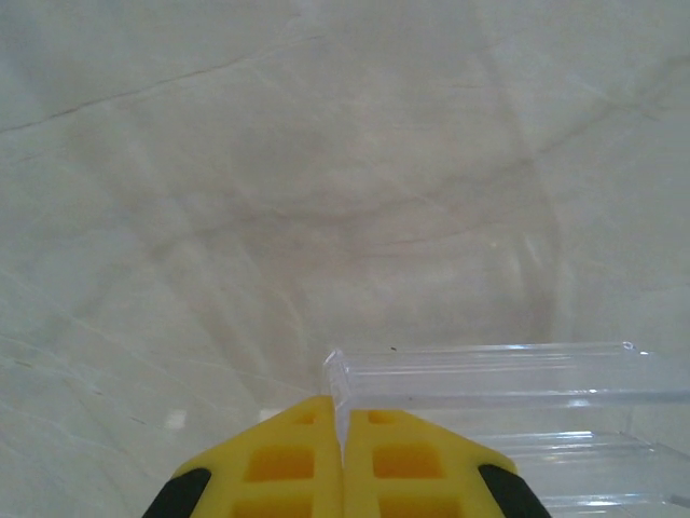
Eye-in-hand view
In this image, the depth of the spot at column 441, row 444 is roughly 0.07 meters.
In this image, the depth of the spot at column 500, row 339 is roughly 0.15 meters.
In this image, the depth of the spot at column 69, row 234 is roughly 0.13 meters.
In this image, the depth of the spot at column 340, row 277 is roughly 0.14 meters.
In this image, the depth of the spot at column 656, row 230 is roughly 0.15 meters.
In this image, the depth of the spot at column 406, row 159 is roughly 0.13 meters.
